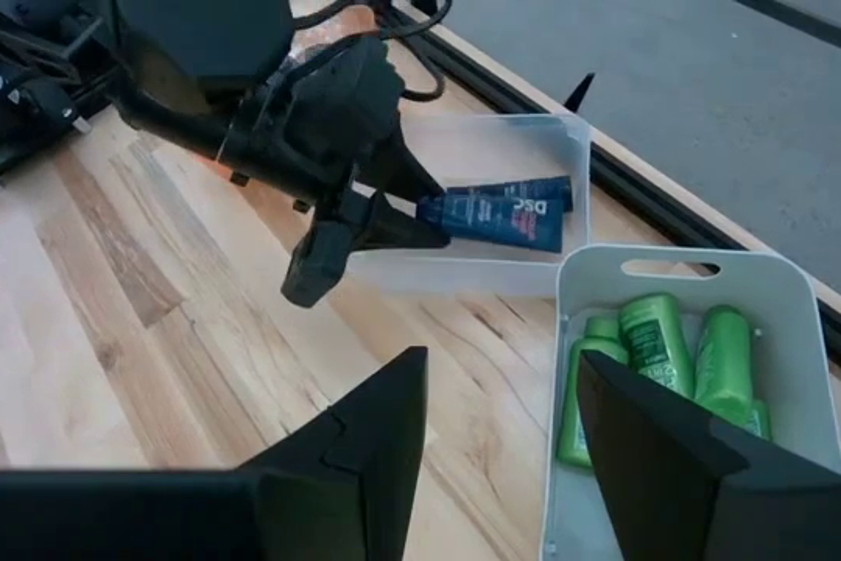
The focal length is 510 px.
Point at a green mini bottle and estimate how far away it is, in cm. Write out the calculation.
Pixel: (650, 314)
Opposite edges: (632, 355), (686, 343)
Size in the image = sqrt((686 - 632)^2 + (355 - 343)^2) = 55 px
Actual size: about 3.5 cm
Depth = focal length * actual size / size in the image = 510 * 3.5 / 55 = 32.5 cm
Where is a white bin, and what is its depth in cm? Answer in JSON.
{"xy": [760, 282], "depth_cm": 30.3}
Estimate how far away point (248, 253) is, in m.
0.446
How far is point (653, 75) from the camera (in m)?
1.571
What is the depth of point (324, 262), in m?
0.278
